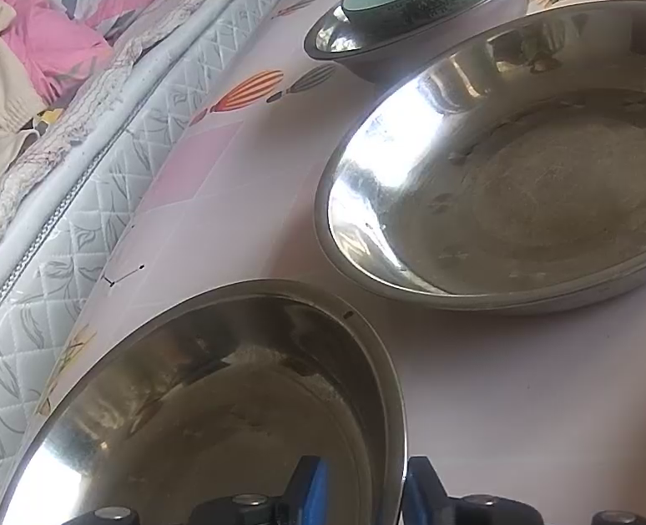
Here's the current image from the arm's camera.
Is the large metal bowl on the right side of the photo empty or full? It is empty.
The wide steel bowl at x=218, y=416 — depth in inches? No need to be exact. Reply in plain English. 9 in.
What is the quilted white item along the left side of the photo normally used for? Sleeping or lying on
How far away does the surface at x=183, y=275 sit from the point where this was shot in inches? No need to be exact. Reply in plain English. About 14 in.
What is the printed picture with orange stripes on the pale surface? It is a picture of a hot air balloon.
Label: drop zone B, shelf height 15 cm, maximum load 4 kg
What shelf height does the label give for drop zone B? 15 cm
